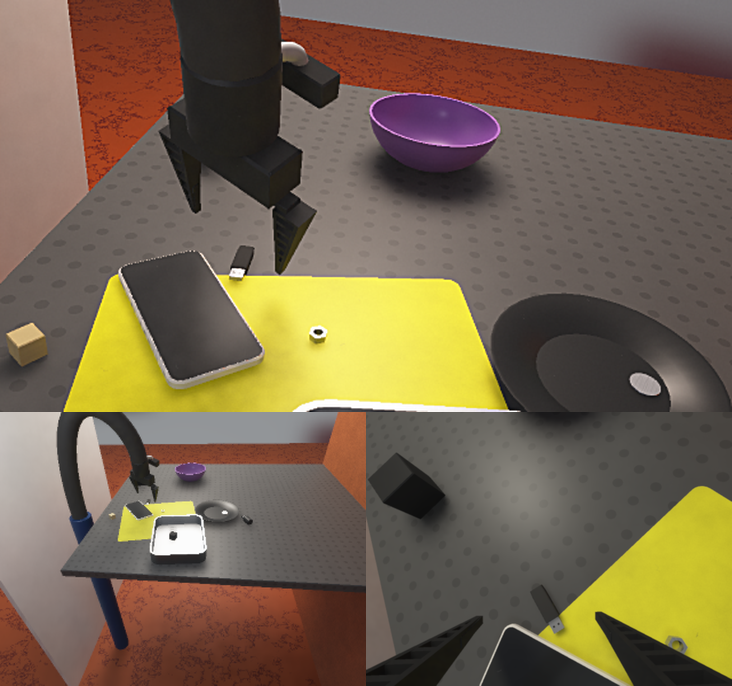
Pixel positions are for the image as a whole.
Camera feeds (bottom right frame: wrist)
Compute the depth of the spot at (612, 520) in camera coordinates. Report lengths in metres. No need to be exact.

Looks like 0.19 metres.

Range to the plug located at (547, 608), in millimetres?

Looks like 169 millimetres.

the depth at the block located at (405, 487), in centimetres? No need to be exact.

About 20 centimetres.

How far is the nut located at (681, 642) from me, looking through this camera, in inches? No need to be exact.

6 inches or so.

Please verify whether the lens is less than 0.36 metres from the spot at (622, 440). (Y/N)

Y

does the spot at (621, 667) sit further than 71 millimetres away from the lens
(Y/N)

Y

